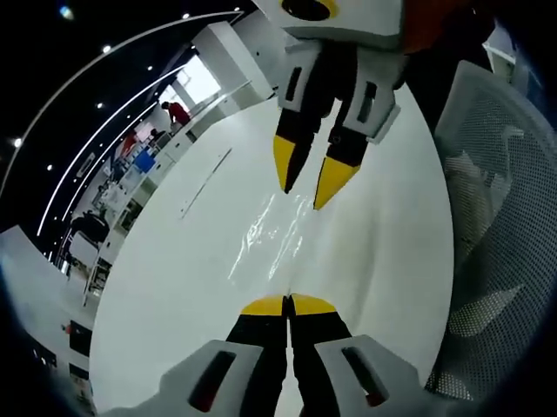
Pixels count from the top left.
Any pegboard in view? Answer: nope
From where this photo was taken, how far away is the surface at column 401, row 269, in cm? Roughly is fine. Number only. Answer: 16
